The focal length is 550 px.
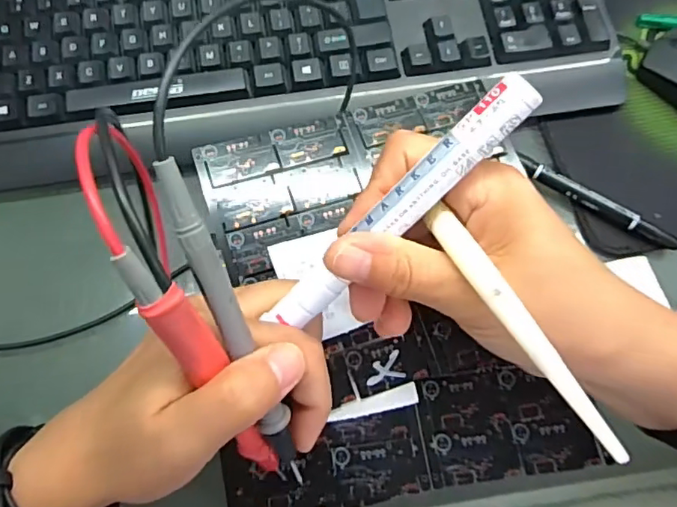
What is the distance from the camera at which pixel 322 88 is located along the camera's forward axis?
34.5cm

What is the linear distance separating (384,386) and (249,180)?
121 millimetres

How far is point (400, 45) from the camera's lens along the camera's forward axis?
13.83 inches

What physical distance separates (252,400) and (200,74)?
0.740 feet

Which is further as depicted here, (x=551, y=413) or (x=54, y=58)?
(x=54, y=58)

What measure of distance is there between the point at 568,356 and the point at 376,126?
0.154m

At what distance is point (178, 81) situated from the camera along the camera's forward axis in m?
0.329

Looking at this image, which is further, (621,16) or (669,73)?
(621,16)

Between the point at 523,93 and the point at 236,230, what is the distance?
146 millimetres

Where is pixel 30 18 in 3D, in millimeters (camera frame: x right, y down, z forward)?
(-199, -152, 331)

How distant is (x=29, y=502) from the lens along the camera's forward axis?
20.6cm

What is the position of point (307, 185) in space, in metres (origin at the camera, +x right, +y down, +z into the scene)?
(-0.017, -0.036, 0.283)

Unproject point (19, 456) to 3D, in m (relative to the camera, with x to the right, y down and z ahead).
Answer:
(-0.128, 0.081, 0.217)

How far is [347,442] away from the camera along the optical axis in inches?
10.32

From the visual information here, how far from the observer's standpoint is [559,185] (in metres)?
0.350

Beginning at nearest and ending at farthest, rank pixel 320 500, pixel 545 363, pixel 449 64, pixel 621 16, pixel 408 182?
pixel 545 363, pixel 408 182, pixel 320 500, pixel 449 64, pixel 621 16

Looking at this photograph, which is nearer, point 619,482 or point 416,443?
point 416,443

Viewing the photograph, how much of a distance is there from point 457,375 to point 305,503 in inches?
3.62

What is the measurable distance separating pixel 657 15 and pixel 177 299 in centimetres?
39.9

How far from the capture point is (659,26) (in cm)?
39.9

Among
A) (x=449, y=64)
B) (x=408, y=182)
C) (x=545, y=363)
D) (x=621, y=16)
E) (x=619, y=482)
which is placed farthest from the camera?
(x=621, y=16)

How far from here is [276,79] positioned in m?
0.339

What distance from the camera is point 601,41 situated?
36.2 cm
